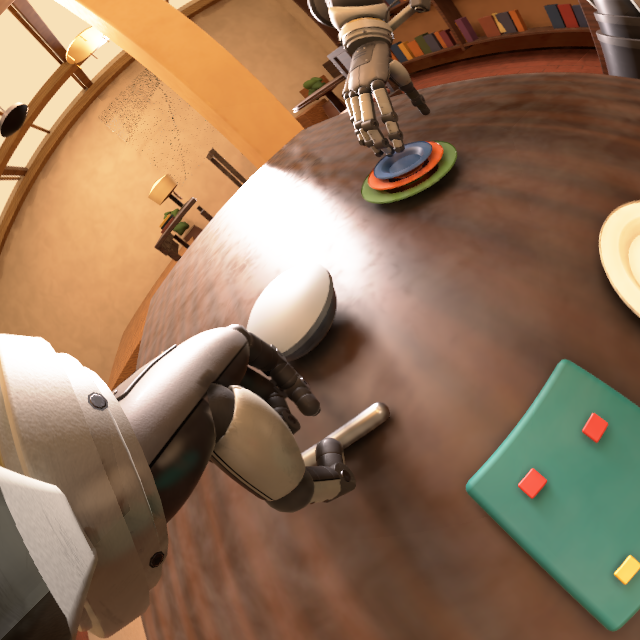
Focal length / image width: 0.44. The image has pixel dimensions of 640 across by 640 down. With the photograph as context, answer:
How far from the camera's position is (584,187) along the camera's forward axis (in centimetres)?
12.7

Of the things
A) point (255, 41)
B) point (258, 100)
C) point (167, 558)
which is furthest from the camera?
point (255, 41)

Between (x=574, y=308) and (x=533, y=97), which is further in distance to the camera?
(x=533, y=97)

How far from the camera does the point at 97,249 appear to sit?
14.072ft

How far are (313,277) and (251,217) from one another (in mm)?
468

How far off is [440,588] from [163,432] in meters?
0.14

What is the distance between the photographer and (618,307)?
0.291ft

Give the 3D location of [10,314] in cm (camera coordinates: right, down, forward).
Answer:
(-703.1, -12.5, 355.4)

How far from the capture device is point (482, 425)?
0.12 m

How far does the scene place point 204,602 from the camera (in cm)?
13.8

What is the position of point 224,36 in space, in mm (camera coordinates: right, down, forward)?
(-1962, -5825, 3398)

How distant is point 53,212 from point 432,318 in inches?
261.79

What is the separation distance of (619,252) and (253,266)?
1.402 ft

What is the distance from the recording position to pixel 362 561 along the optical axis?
0.363 ft

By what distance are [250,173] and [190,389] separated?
6.08 metres

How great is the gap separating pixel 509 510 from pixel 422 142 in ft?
1.11

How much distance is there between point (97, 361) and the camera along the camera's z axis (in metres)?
5.12

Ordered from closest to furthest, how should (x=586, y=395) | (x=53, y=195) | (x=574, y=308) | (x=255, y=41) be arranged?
(x=586, y=395), (x=574, y=308), (x=53, y=195), (x=255, y=41)

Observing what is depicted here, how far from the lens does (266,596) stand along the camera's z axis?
0.12m

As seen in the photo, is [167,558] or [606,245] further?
[167,558]

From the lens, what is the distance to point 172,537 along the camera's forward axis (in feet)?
0.68

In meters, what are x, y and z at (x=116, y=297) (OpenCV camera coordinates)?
(-4.324, -0.478, 4.867)
